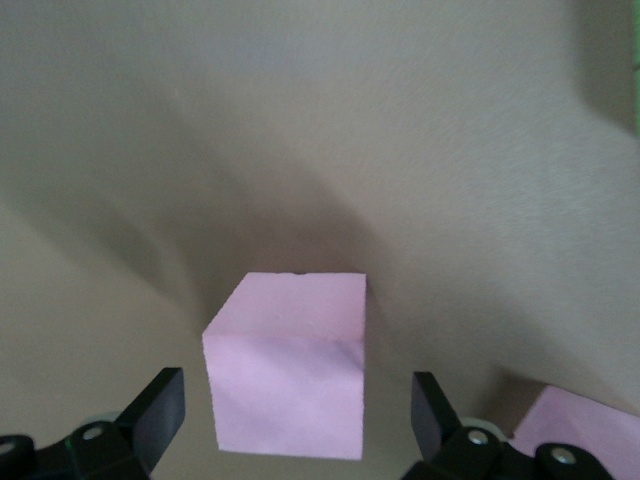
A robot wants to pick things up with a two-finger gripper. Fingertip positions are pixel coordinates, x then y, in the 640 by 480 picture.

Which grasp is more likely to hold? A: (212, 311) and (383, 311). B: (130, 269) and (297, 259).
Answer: A

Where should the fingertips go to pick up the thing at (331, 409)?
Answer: [[208, 318], [386, 384]]

